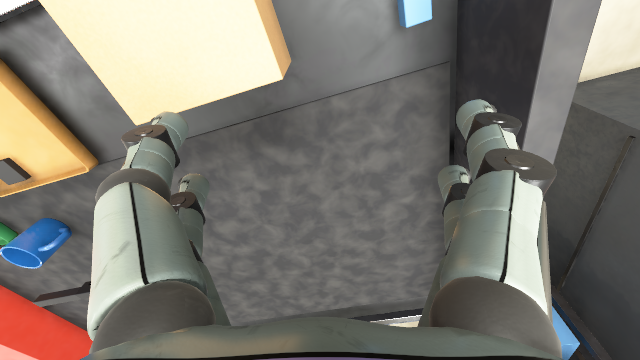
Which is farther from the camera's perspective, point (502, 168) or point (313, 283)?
point (313, 283)

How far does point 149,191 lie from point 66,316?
50.39 inches

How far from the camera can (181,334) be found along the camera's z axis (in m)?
0.038

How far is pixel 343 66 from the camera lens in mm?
404

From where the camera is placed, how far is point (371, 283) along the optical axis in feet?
2.490

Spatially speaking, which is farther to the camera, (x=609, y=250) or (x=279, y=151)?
(x=609, y=250)

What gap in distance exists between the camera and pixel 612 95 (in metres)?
1.080

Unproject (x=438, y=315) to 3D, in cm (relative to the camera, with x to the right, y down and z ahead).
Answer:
(2.1, 2.4, 4.5)

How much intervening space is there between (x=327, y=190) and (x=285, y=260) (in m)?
0.272

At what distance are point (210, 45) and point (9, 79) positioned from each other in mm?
387

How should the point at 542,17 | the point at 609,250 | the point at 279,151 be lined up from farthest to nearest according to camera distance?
1. the point at 609,250
2. the point at 279,151
3. the point at 542,17

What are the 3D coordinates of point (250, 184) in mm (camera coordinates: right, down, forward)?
(-149, 10, 539)

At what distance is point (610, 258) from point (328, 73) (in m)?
1.557

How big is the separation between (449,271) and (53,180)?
0.723 meters

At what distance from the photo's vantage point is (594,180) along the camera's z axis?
110.8 centimetres

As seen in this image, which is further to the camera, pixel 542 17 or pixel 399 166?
pixel 399 166

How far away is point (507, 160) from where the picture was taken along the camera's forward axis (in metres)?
0.073

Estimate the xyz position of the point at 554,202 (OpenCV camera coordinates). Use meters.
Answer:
(1.290, 0.124, 1.380)

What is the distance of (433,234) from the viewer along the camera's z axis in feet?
2.064

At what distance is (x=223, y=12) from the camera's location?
0.888 ft

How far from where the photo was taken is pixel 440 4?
35.5 cm

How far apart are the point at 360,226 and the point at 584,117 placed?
1209 millimetres

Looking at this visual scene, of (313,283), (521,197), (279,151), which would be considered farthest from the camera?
(313,283)
